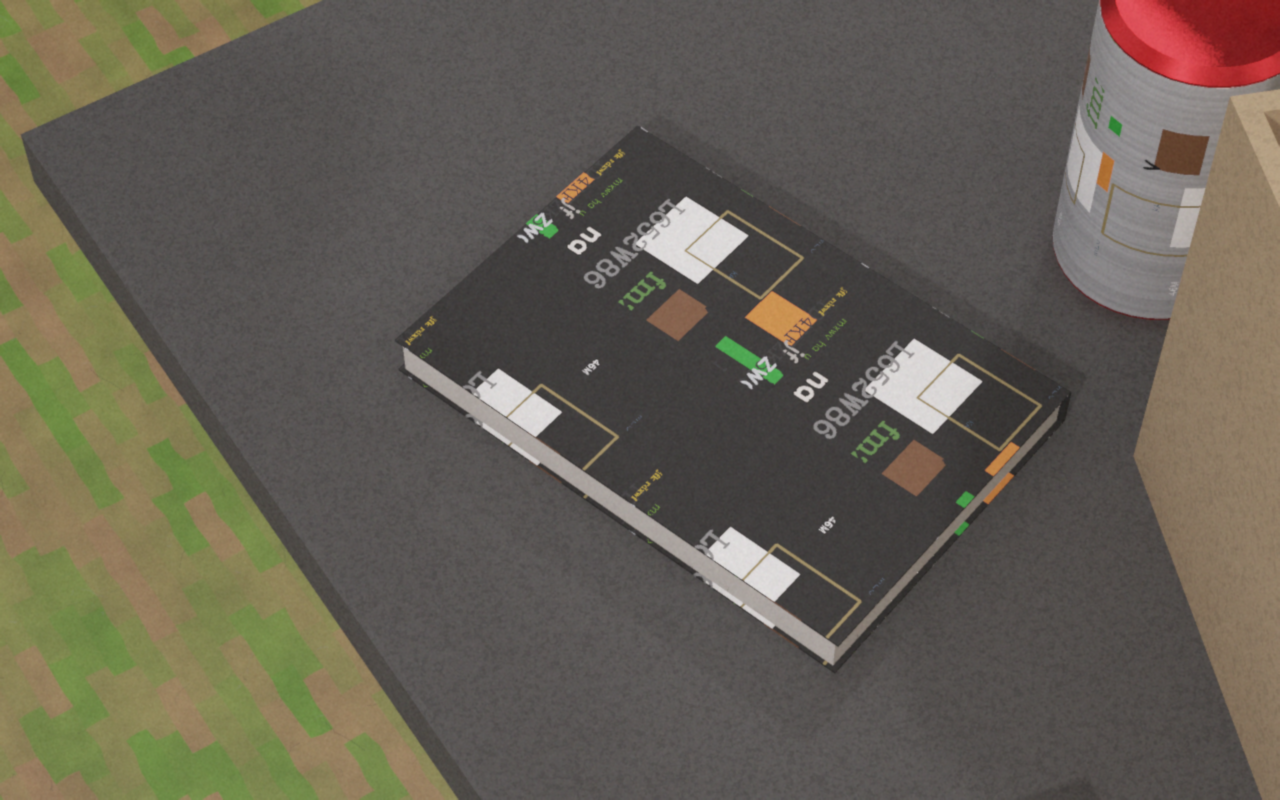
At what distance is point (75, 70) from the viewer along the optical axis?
7.149ft

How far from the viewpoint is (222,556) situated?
1.882 m

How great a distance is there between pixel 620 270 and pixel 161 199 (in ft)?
0.558

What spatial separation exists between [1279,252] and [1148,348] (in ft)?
0.601

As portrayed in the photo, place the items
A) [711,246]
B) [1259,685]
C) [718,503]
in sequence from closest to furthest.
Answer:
[1259,685], [718,503], [711,246]

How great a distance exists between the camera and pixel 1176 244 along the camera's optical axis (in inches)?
32.67

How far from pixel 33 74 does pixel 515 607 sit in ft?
4.920

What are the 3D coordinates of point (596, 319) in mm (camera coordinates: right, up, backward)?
(-14, 27, -846)

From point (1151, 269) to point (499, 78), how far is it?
0.825ft

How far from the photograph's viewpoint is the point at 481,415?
32.96 inches

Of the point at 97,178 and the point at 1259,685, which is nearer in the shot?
the point at 1259,685

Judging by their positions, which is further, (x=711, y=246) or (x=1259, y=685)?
(x=711, y=246)

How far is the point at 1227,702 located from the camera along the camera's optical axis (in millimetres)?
776

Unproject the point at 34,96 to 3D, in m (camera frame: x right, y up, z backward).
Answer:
(-0.515, 0.258, -2.161)

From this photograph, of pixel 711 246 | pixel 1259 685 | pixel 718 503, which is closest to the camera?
pixel 1259 685

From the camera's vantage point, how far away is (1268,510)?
28.17 inches

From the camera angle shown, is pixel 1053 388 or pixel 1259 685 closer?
pixel 1259 685

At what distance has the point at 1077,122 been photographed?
83.2 centimetres

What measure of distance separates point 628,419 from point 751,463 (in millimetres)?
43

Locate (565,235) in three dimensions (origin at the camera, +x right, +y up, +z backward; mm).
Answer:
(-25, 56, -867)

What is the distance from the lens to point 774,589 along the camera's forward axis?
2.566ft

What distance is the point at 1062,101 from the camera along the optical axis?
92.8cm

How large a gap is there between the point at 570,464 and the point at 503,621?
0.057m
